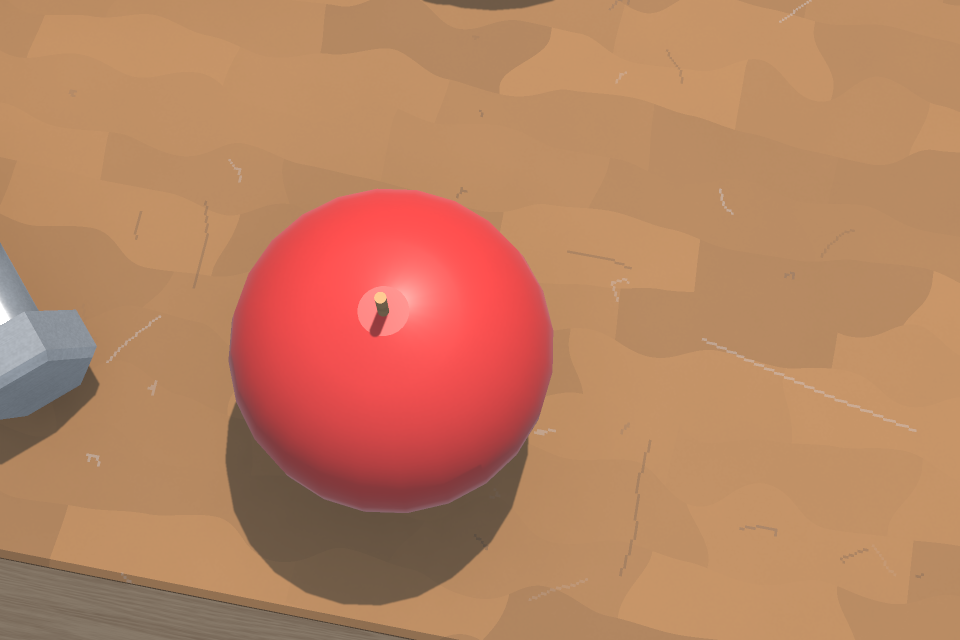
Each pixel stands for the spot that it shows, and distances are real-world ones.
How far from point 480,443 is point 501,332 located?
0.025m

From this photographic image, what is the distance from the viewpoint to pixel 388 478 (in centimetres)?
28.1

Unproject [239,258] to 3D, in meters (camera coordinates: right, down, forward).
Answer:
(-0.066, -0.017, 0.350)

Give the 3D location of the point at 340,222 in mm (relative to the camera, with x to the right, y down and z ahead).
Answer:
(-31, -22, 285)

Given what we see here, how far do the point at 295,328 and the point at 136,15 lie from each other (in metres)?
0.142

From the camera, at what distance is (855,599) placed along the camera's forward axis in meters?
0.328

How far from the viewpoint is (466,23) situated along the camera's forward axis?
1.210ft

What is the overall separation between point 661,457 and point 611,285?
4.9 cm

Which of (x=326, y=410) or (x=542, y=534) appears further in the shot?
(x=542, y=534)

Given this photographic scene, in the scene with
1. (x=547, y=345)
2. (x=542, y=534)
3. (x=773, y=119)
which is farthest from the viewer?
(x=773, y=119)

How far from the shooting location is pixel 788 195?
1.168 ft

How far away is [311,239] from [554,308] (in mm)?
86

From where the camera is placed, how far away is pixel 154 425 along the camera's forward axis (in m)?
0.338

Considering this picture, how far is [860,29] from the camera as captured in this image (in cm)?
37.0

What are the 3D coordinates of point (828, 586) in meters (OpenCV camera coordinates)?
(0.089, 0.068, 0.328)

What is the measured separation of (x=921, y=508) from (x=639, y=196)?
11.1 cm

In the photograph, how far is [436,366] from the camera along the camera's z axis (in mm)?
272

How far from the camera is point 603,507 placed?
0.333m

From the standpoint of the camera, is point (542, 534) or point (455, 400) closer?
point (455, 400)

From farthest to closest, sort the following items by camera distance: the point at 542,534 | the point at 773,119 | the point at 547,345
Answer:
the point at 773,119 > the point at 542,534 > the point at 547,345

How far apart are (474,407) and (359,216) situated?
0.163 ft

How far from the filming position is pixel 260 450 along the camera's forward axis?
1.103 feet

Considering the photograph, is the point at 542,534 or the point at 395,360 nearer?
the point at 395,360
